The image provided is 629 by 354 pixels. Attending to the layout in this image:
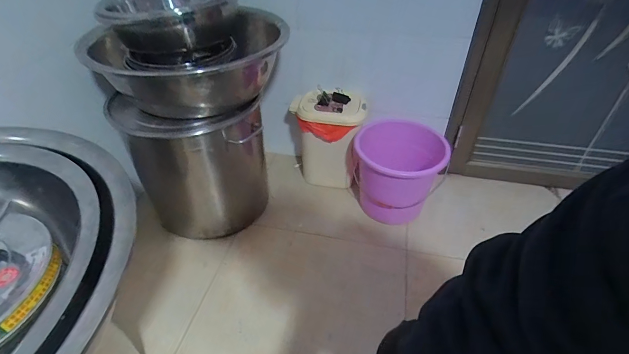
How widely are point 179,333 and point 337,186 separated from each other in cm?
77.5

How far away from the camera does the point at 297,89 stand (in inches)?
61.17

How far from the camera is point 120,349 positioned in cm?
79.8

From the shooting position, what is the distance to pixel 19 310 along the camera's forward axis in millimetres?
434

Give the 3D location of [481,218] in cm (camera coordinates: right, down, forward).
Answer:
(63.7, 15.7, 130.4)

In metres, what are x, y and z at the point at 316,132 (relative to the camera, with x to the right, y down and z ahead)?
(0.008, -0.166, 1.277)

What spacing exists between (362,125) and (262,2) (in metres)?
0.561

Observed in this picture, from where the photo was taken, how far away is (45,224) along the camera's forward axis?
53.2cm

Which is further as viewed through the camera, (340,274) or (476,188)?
(476,188)

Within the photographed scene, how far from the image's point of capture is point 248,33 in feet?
3.578

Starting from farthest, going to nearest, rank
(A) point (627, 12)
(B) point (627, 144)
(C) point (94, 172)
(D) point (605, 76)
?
(B) point (627, 144) → (D) point (605, 76) → (A) point (627, 12) → (C) point (94, 172)

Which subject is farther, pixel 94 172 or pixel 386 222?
pixel 386 222

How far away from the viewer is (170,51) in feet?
3.065

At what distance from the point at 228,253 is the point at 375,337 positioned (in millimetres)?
537

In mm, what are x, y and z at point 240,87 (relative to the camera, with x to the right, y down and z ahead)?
(-215, -261, 996)

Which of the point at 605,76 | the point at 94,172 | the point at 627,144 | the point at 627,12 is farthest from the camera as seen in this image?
the point at 627,144

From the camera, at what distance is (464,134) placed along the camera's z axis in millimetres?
1311

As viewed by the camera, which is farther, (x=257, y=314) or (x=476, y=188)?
(x=476, y=188)

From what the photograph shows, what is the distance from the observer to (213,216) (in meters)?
1.191

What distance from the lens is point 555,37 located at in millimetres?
988

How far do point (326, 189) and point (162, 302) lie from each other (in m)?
0.731

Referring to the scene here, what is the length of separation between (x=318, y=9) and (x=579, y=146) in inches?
41.02

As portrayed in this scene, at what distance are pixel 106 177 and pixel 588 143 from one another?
1457mm
